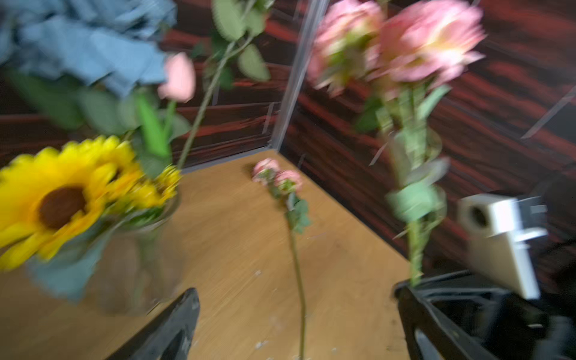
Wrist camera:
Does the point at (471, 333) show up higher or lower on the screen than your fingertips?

Lower

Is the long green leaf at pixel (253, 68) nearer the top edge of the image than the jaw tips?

Yes

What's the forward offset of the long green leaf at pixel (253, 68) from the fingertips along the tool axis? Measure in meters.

Around 0.234m

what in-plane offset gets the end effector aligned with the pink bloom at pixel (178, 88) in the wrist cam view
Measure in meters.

0.123m to the left, then 0.075m up

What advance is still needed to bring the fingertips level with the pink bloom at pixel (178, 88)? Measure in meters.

Around 0.171m

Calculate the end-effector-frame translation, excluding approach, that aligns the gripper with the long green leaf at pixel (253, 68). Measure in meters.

0.054m to the left, then 0.094m up

